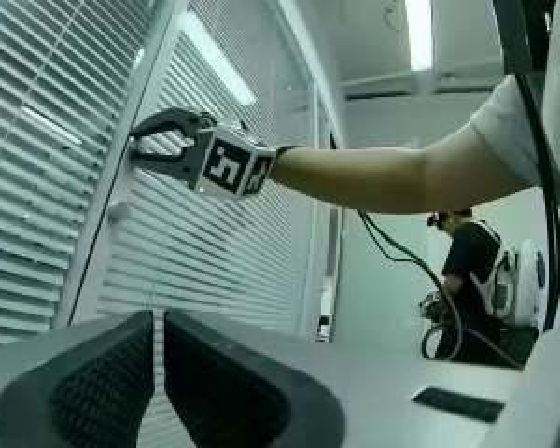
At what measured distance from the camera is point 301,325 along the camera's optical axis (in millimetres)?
1341

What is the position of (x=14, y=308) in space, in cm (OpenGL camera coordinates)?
(-30.3, -12.2, -23.7)

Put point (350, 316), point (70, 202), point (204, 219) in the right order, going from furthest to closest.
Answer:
point (350, 316) > point (204, 219) > point (70, 202)

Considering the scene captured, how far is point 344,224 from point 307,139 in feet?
5.088

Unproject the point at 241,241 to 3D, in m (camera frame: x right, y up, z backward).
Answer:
(-0.099, -0.048, -0.769)

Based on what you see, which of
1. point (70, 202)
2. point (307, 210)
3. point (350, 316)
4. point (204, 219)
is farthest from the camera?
point (350, 316)

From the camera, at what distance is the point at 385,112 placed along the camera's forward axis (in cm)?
325.9

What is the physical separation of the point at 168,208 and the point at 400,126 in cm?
325.3

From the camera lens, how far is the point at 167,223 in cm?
48.2

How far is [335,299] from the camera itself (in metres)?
2.573

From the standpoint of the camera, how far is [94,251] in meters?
0.320

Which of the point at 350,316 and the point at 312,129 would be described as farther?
the point at 350,316

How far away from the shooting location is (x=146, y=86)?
398mm

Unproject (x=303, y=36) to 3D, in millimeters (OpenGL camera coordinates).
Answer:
(210, 1058, -1502)

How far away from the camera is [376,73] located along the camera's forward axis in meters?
3.169

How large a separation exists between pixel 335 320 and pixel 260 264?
195.5 cm

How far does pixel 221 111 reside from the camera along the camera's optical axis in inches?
26.07

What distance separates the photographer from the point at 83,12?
0.931 ft

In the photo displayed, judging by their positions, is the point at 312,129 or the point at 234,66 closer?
the point at 234,66

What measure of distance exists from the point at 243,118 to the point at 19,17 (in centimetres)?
62.8

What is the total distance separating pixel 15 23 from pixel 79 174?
23.4 cm

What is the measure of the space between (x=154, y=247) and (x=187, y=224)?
10.2 cm

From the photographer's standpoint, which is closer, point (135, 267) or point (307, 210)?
point (135, 267)
